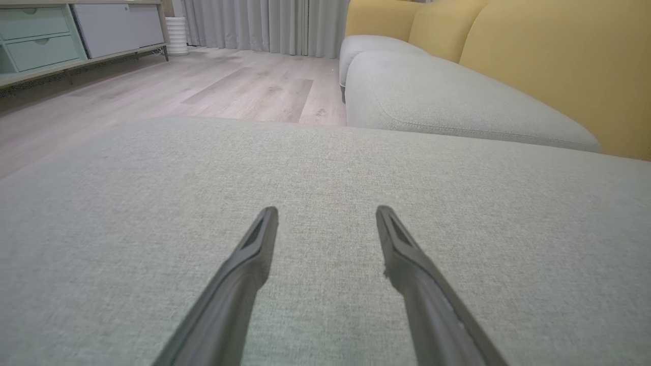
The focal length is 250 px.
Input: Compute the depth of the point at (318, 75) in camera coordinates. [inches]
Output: That's 90.4in.
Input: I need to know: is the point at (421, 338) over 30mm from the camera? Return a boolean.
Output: true
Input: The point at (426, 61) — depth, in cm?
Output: 101.6cm, roughly.
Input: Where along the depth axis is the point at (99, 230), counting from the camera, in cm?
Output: 17.0cm.
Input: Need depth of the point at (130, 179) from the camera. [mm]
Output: Approximately 220mm.
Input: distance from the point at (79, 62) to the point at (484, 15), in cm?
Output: It's about 234.9cm.
